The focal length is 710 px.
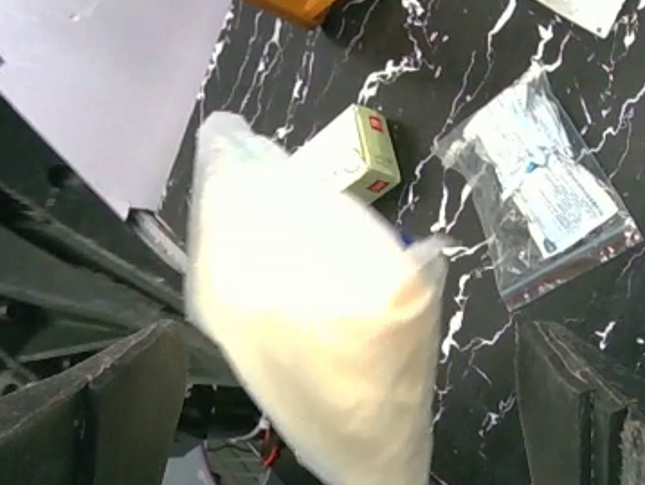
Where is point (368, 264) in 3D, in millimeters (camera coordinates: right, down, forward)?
(10, 4, 145)

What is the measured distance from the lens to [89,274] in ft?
0.670

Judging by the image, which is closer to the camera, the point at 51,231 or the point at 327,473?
the point at 327,473

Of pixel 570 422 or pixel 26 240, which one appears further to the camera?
pixel 26 240

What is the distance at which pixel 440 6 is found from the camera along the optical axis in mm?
494

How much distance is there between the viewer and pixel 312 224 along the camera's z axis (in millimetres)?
157

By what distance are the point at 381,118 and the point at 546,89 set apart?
0.437 feet

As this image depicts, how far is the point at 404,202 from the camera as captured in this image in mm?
489

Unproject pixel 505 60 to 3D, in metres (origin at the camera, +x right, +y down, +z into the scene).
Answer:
(0.116, -0.115, 0.442)

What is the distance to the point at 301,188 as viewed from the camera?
6.53 inches

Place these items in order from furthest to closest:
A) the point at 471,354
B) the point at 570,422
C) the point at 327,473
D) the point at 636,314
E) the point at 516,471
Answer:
the point at 471,354 > the point at 516,471 > the point at 636,314 > the point at 327,473 > the point at 570,422

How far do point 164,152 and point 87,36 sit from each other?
13.8cm

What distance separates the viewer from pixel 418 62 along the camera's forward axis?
0.501 metres

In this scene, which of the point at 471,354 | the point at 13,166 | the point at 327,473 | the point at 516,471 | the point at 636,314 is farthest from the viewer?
the point at 471,354

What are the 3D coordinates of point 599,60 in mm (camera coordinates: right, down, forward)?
(157, -103, 390)

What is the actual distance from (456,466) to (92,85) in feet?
1.635

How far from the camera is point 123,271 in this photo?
208 mm

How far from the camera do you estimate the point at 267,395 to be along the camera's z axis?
17.3cm

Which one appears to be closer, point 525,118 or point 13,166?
point 13,166

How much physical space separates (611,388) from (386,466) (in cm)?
7.5

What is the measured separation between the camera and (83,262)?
0.210 meters

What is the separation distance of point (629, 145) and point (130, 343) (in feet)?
1.051

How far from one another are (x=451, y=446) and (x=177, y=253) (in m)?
0.373
